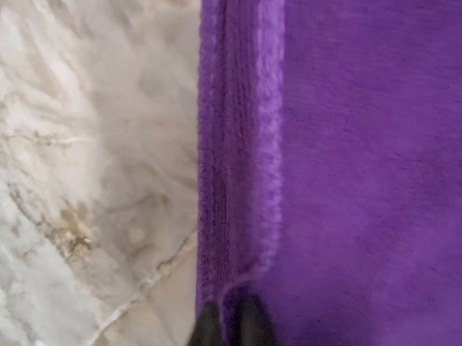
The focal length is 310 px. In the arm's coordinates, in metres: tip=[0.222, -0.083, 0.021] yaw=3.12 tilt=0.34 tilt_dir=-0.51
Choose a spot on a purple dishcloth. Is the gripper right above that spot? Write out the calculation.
Purple dishcloth: pixel (447, 224)
Spot straight below the gripper: (236, 312)
Offset right in the picture ≈ 0.053 m
Offset up in the picture ≈ 0.034 m
Picture right, in the arm's axes = (cos(yaw), sin(yaw)) = (cos(3.12), sin(3.12)) = (-1.000, 0.022)
Picture up, in the arm's axes = (-sin(yaw), cos(yaw)) = (-0.022, -1.000)
Move = offset right × picture right + offset up × picture up = 0.053 × (-1.000, 0.022) + 0.034 × (-0.022, -1.000) = (-0.054, -0.033) m
Goal = tip + move = (0.222, -0.083) + (-0.054, -0.033) = (0.168, -0.116) m
Distance to move = √((-0.054)² + (-0.033)²) = 0.063 m
Lined up (within 0.02 m)? 0.063 ≥ 0.02, so no
